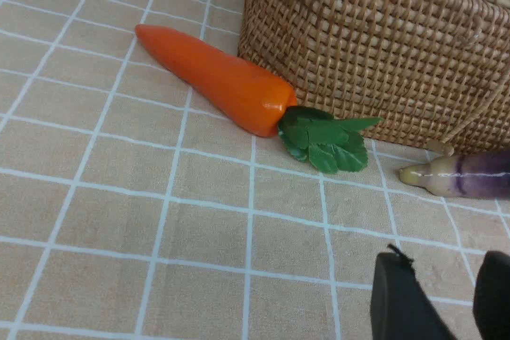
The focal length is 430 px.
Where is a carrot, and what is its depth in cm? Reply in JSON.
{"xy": [217, 78], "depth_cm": 30.6}
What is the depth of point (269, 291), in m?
0.226
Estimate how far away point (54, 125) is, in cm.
25.9
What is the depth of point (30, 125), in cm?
25.3
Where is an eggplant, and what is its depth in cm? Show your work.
Pixel: (501, 172)
Endpoints: (487, 151), (489, 199)
Span in pixels = √((489 − 487)² + (199 − 151)²) = 48 px
Actual span ≈ 3.7 cm
Depth = focal length × actual span ÷ span in pixels = 430 × 3.7 ÷ 48 = 33.1 cm
